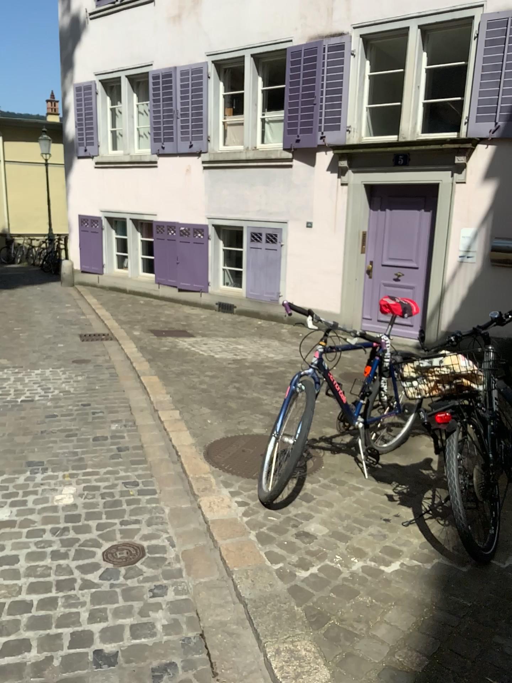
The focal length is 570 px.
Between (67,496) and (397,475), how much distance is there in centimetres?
183

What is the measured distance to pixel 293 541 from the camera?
2.51 meters

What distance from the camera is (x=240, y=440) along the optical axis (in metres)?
3.71

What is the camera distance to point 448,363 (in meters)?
2.55

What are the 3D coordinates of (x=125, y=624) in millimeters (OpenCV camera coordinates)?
(-463, 1000, 2004)

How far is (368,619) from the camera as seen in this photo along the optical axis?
2.02 meters

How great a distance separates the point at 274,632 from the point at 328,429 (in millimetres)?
2010

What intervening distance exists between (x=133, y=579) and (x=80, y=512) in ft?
2.09

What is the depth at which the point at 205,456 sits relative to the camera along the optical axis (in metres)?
3.44

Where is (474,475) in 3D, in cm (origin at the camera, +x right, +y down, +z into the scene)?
(95, 59, 248)

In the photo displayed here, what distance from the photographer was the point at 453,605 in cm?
215

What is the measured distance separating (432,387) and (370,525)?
74 centimetres

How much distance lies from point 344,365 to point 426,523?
91 centimetres

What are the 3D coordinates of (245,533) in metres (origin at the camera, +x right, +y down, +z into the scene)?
(-0.05, 0.87, 2.57)

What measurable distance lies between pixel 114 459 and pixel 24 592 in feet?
4.30

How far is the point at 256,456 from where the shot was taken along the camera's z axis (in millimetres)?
3463

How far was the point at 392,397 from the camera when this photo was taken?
3.31 metres

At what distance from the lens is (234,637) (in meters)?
1.97
